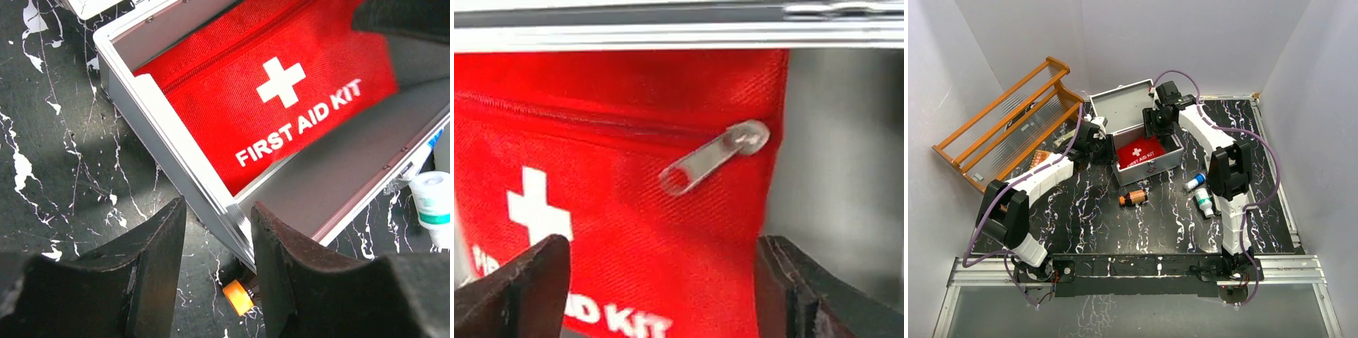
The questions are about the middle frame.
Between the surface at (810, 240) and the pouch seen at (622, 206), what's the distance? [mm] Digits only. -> 102
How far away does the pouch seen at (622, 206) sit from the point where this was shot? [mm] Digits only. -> 187
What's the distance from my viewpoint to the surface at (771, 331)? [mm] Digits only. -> 123
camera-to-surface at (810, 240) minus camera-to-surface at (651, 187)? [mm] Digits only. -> 67
